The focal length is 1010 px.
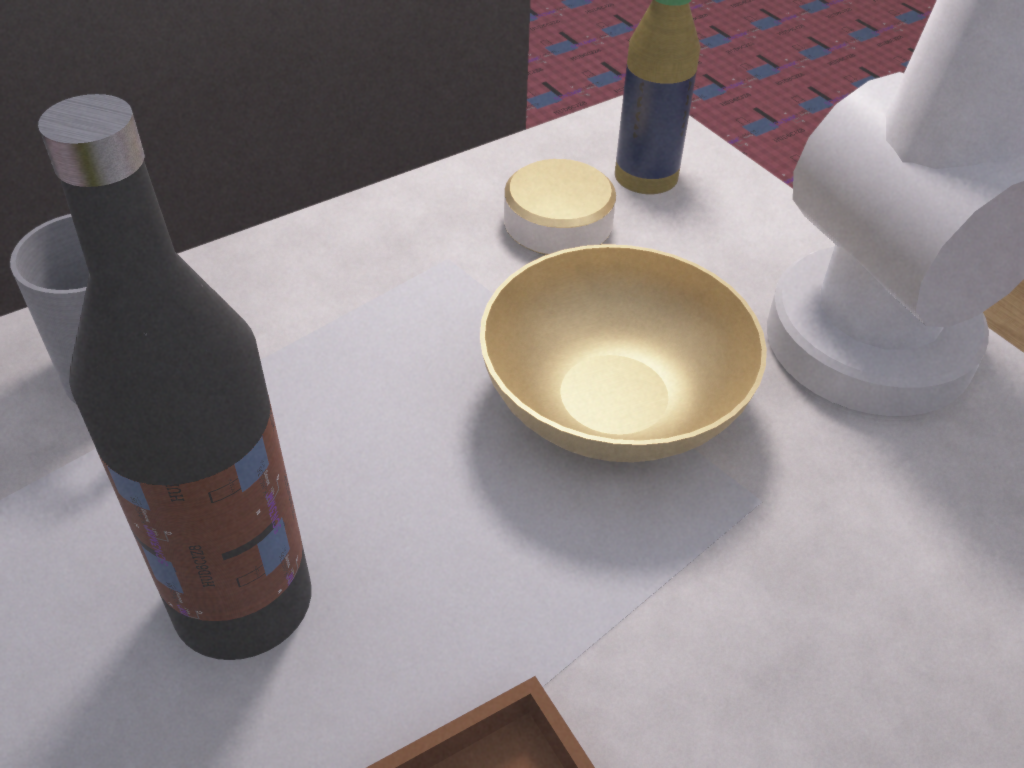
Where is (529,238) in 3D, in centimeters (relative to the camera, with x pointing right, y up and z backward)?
(1.3, 10.9, -75.5)

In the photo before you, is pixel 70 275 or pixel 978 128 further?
pixel 70 275

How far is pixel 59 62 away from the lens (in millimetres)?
829

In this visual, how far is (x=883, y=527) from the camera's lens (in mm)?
599

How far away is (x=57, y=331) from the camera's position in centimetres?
59.7

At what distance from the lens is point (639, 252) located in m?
0.682

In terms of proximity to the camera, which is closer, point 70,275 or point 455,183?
point 70,275

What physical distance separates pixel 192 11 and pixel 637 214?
0.421 meters

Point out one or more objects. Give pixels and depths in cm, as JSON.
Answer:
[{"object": "bottle", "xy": [175, 401], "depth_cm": 39.4}, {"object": "can", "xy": [558, 206], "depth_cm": 74.9}]

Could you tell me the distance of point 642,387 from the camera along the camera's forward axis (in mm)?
666

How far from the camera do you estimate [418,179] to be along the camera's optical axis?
2.716 ft

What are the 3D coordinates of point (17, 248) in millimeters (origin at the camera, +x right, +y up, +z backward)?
(-293, 80, -599)

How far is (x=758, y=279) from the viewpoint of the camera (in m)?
0.751

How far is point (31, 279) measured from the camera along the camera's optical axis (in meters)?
0.615

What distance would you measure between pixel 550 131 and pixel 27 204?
0.464 m

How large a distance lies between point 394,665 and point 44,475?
0.253 meters

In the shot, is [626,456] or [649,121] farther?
[649,121]

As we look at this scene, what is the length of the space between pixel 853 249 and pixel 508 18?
58.0 cm
